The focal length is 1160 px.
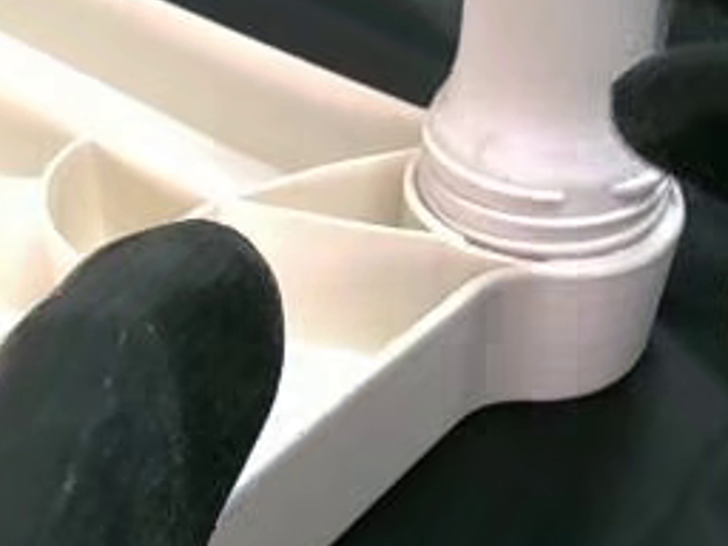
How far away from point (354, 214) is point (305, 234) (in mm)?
20

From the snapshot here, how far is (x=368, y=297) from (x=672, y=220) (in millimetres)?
57

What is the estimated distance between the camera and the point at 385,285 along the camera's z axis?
8.12 inches

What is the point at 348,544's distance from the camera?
7.45 inches

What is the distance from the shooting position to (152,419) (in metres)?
0.074

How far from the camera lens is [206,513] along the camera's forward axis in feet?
0.292

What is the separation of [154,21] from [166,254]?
7.32 inches

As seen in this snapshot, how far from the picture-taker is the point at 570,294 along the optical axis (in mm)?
199

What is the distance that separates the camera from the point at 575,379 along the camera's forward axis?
210mm

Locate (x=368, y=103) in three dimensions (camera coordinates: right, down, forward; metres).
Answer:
(0.001, -0.035, 0.239)

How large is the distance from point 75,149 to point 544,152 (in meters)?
0.099

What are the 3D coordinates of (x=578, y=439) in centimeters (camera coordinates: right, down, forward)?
(3.8, 2.9, 20.6)

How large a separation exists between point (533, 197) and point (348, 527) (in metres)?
0.063

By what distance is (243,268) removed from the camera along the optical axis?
0.318 ft

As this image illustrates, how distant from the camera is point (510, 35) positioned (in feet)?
0.627

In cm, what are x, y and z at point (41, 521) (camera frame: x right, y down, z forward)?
(-1.7, 1.3, 6.1)

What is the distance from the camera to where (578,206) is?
197 millimetres
